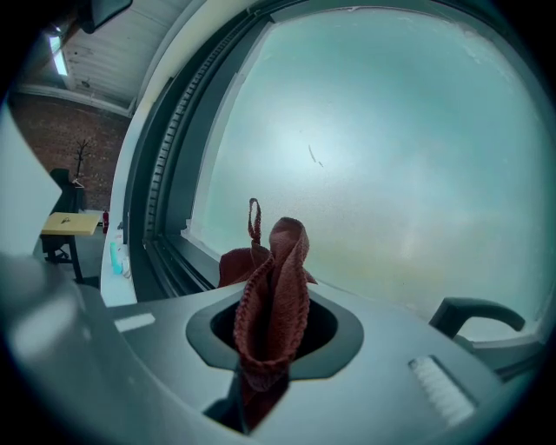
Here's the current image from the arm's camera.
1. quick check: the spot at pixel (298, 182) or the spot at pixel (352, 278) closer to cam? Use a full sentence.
Of the spot at pixel (298, 182) and the spot at pixel (352, 278), the shallower in depth is the spot at pixel (352, 278).
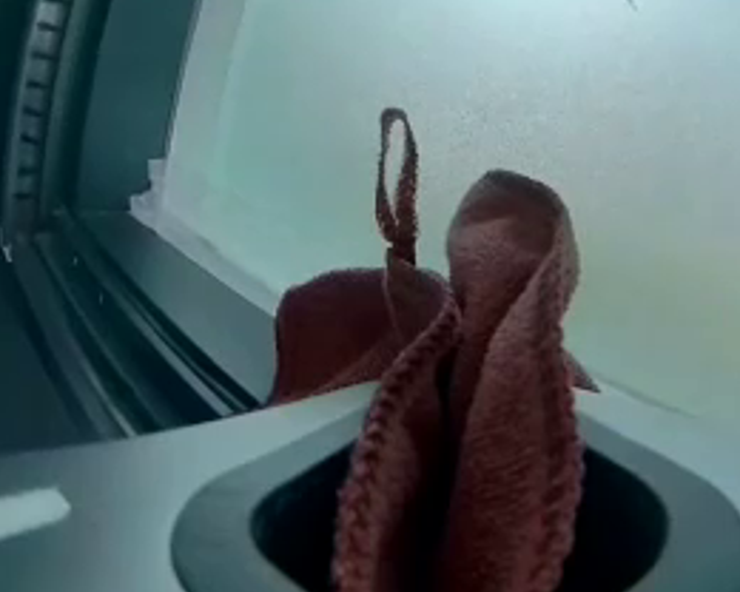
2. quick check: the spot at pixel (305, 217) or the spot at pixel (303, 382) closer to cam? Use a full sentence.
Of the spot at pixel (305, 217) and the spot at pixel (303, 382), the shallower in depth is the spot at pixel (303, 382).
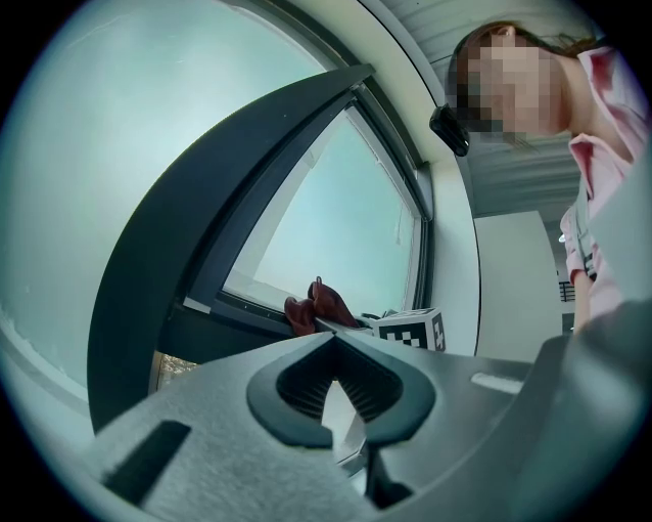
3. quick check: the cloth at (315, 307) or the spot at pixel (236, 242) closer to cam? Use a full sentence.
Of the cloth at (315, 307) and the spot at pixel (236, 242), the shallower in depth is the spot at pixel (236, 242).
